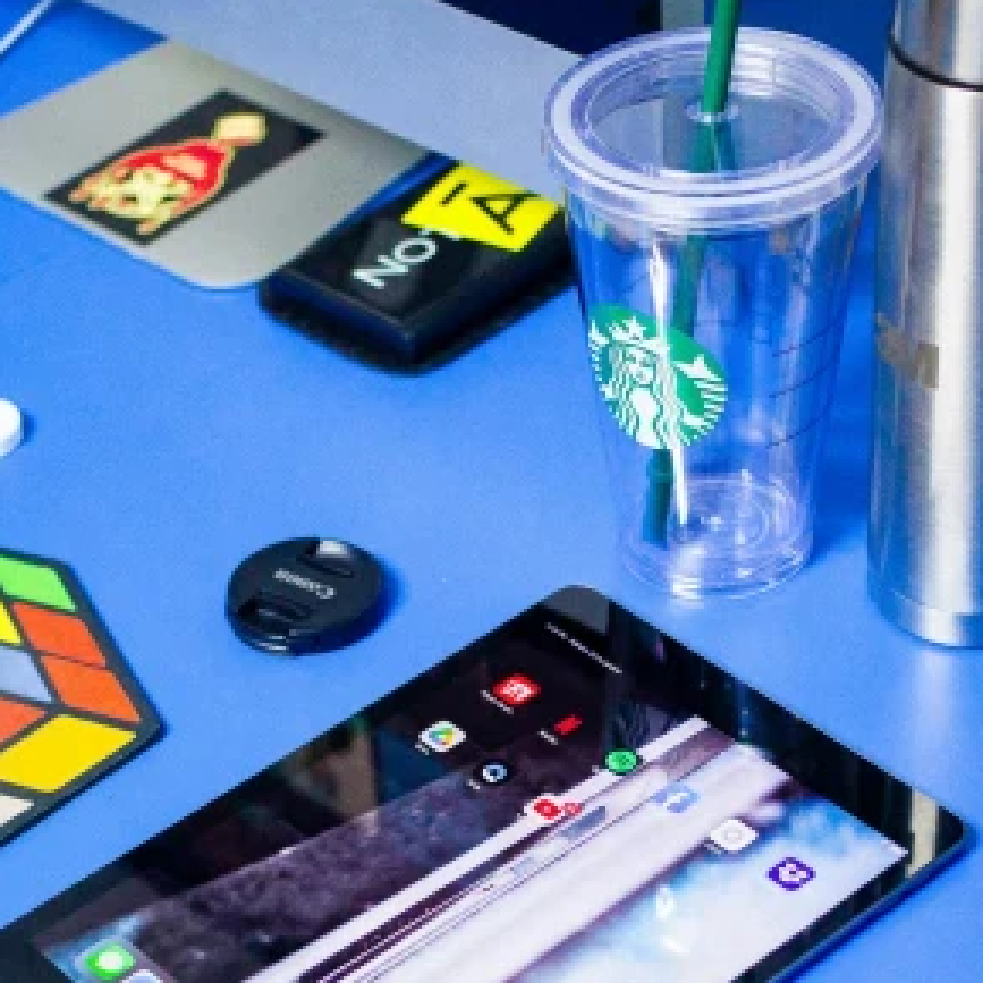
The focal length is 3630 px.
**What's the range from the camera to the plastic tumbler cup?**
about 40.5 in

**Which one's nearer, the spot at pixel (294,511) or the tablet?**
the tablet

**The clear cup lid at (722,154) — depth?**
about 40.0 in

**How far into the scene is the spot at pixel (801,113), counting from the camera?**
about 41.1 in

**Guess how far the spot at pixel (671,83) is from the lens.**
about 41.3 in

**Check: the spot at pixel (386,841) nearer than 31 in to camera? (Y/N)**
N

